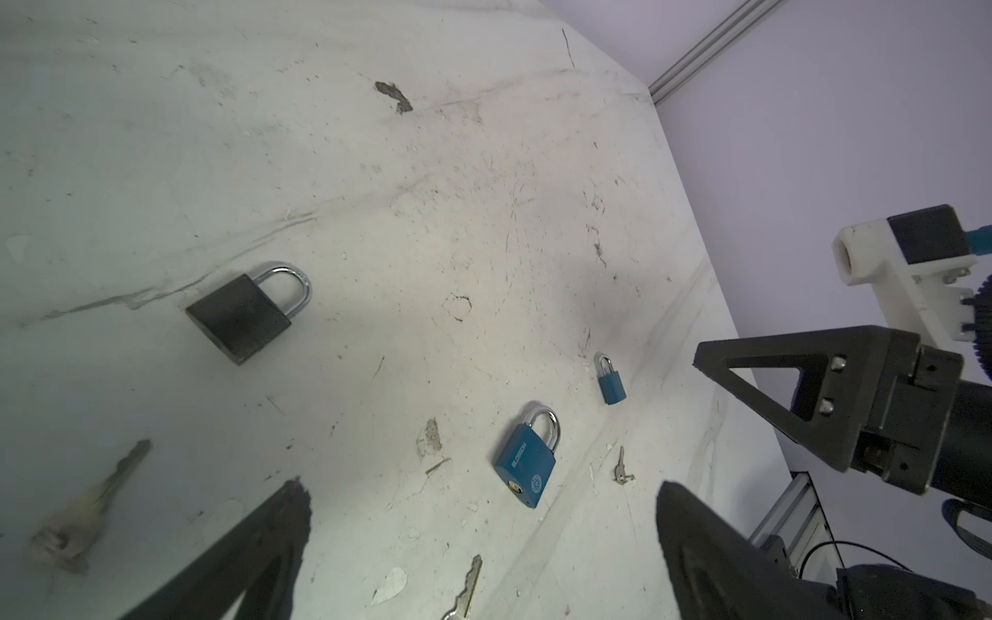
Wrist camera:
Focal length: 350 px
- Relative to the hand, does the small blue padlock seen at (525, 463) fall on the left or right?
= right
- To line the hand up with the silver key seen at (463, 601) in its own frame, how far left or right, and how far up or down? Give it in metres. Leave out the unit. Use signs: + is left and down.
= 0.012, 0.137
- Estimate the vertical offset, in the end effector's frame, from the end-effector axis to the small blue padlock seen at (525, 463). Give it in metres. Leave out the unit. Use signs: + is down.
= 0.102
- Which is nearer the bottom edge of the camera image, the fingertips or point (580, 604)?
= Point (580, 604)
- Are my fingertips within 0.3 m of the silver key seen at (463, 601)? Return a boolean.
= True
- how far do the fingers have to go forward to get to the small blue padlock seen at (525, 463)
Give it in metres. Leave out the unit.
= 0.100
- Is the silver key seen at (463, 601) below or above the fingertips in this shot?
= Below
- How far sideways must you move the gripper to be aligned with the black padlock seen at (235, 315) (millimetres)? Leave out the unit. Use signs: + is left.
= 115
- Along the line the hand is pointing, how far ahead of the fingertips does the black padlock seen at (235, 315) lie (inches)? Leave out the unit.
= 3.3
